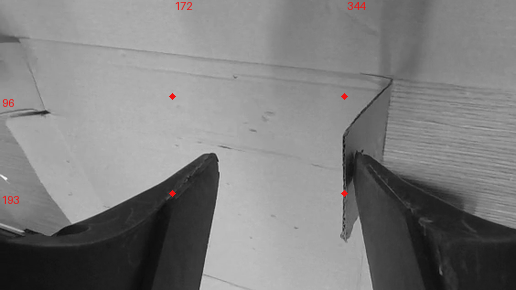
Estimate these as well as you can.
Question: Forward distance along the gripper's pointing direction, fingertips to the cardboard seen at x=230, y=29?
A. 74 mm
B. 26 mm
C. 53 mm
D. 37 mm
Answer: A

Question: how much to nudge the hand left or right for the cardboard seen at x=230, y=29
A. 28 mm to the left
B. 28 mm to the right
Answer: A

